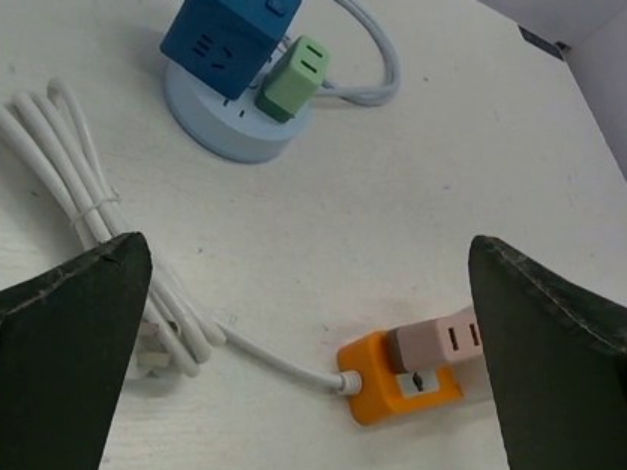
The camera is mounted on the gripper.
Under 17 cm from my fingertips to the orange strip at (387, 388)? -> nope
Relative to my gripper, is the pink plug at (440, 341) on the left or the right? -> Pretty sure it's right.
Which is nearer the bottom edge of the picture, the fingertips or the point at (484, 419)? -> The point at (484, 419) is closer to the bottom edge than the fingertips.
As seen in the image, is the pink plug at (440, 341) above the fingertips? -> Nope.
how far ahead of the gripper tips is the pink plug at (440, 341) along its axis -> 5.4 cm in the pointing direction.
